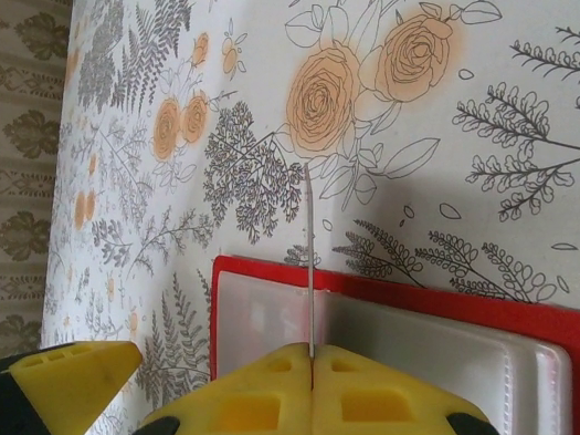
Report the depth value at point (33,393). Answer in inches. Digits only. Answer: 9.0
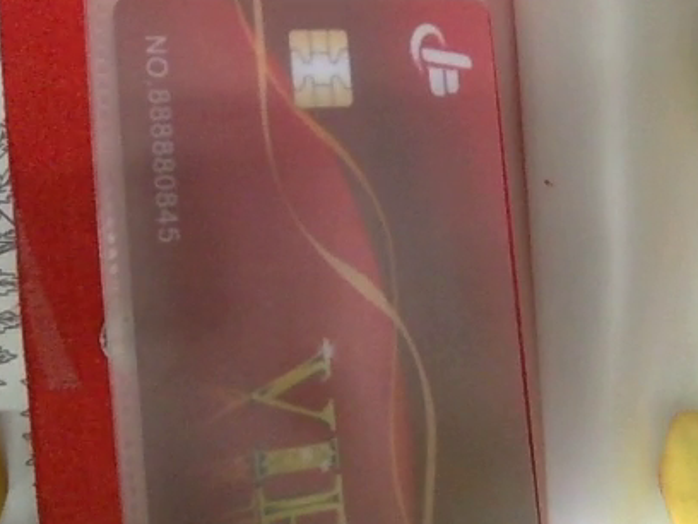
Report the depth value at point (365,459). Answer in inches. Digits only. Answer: 3.6
